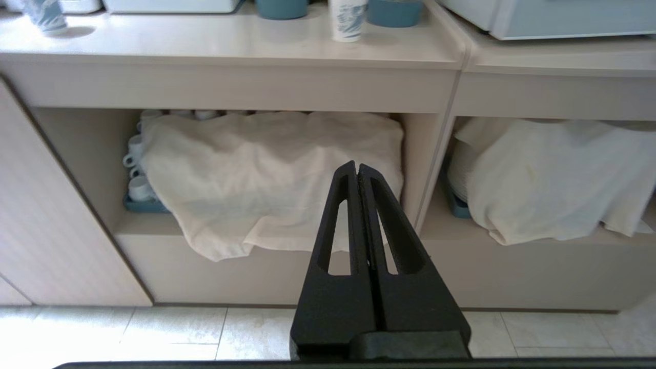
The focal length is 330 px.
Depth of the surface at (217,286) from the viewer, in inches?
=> 42.0 inches or so.
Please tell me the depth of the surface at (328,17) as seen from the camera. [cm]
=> The surface at (328,17) sits about 76.0 centimetres away.
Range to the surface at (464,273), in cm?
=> It's about 101.0 centimetres away.
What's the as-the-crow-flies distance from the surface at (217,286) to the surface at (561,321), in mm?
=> About 1177 millimetres, straight-line.
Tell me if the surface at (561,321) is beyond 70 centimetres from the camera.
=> Yes.
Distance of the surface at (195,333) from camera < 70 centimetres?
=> No.
